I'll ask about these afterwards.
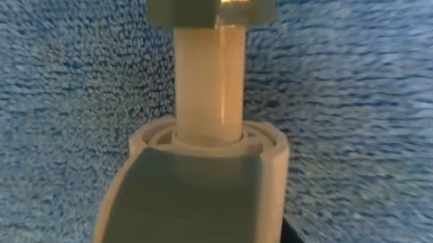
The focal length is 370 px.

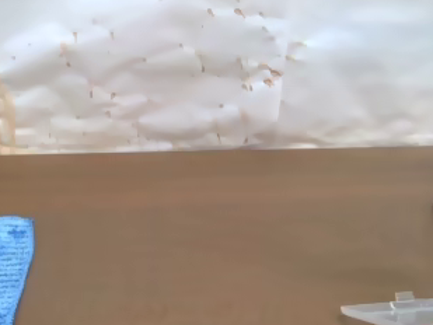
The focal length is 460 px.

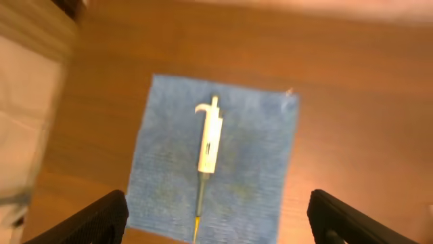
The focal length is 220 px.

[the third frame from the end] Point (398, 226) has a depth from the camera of 5 inches.
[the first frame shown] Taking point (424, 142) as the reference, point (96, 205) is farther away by 1 inch.
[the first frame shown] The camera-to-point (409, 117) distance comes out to 4 inches.
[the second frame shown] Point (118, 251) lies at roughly 16 inches from the camera.
